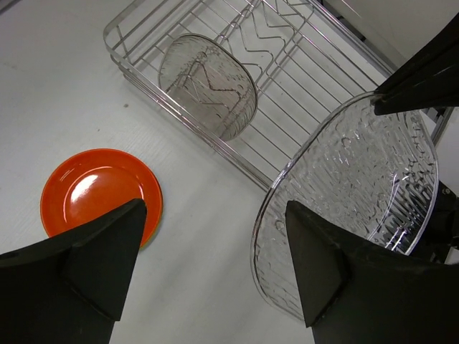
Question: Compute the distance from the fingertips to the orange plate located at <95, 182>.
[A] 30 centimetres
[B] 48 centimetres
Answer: [A]

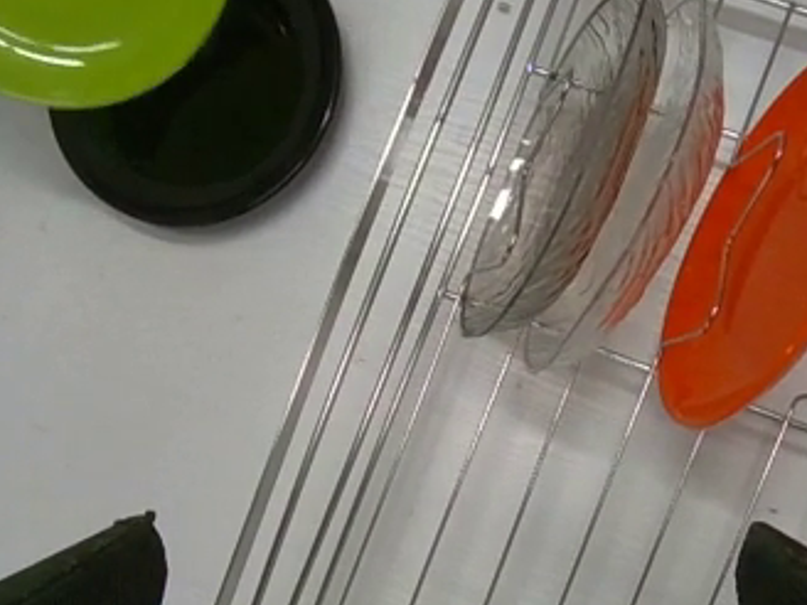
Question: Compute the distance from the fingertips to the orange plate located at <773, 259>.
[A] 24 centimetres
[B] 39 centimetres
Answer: [A]

